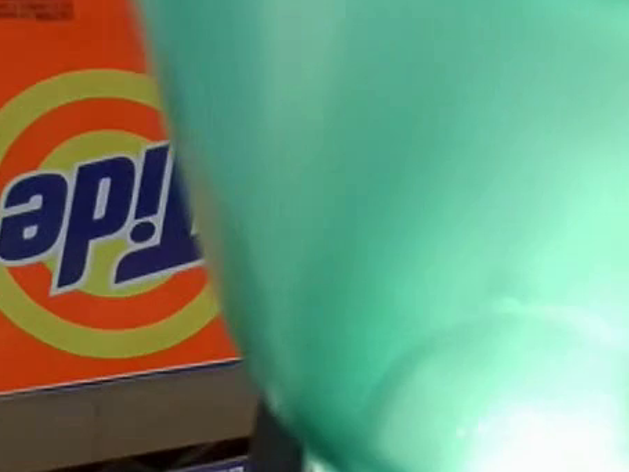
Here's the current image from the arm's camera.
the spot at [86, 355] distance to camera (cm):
46.4
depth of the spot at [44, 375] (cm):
45.7
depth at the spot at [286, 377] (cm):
14.1
